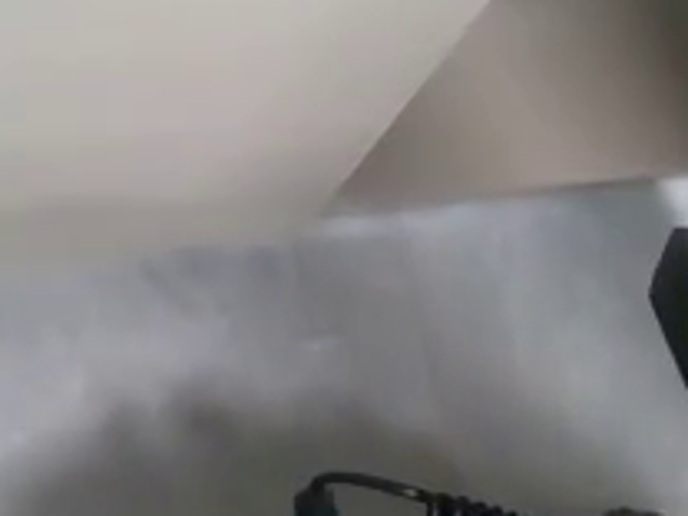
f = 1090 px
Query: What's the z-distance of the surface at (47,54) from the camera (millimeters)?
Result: Its depth is about 455 millimeters.
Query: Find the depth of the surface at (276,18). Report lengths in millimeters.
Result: 482 millimeters from the camera.
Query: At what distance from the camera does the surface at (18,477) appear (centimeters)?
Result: Estimated at 77.8 centimeters.
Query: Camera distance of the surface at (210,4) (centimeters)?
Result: I'd estimate 45.3 centimeters.
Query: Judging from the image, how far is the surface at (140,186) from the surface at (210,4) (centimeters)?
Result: My estimate is 21.0 centimeters.
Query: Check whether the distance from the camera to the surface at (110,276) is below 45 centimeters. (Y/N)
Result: N
